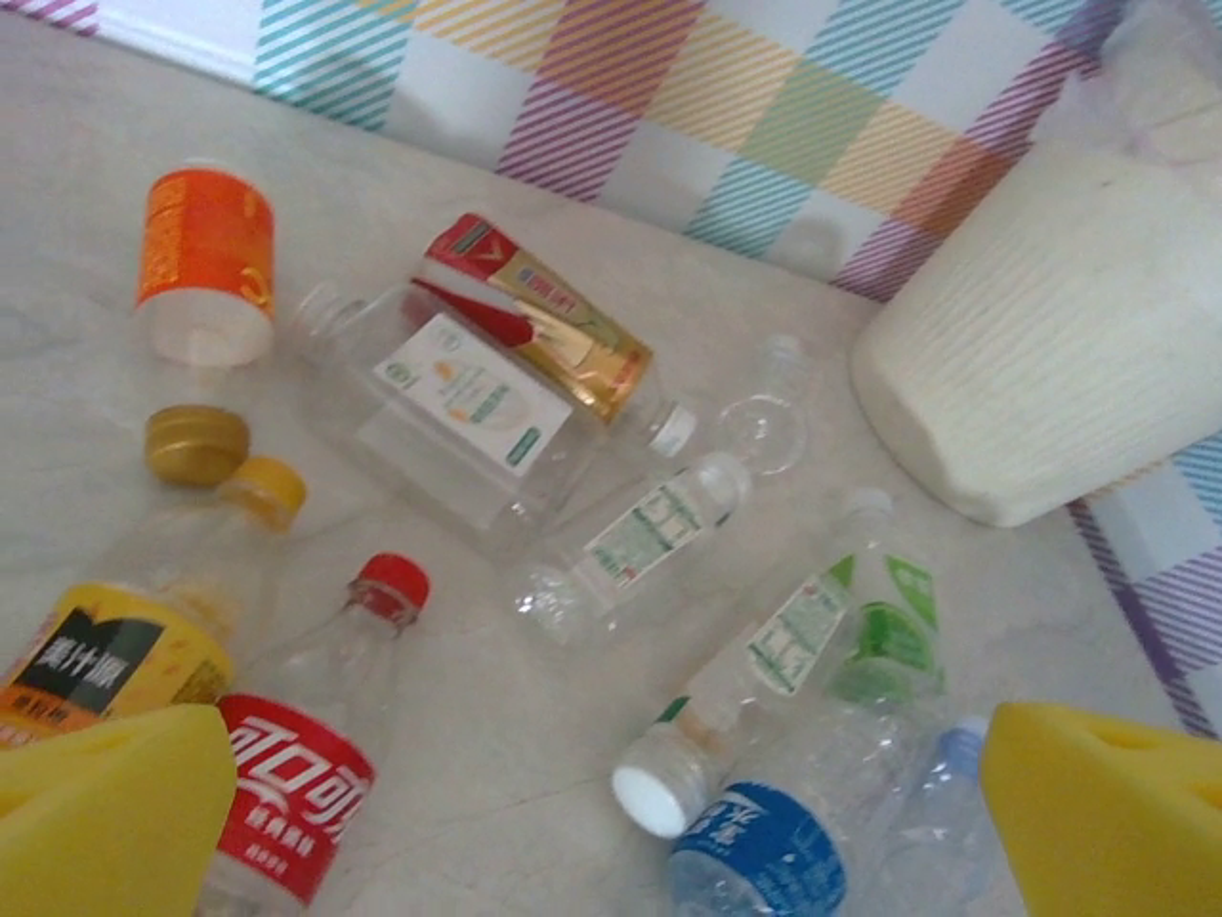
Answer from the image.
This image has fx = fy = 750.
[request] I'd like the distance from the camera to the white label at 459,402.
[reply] around 36 cm
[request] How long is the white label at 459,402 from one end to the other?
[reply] around 9 cm
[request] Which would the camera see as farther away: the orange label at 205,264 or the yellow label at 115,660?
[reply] the orange label
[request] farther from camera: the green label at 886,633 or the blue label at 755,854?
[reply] the green label
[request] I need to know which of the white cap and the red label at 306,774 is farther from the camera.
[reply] the white cap
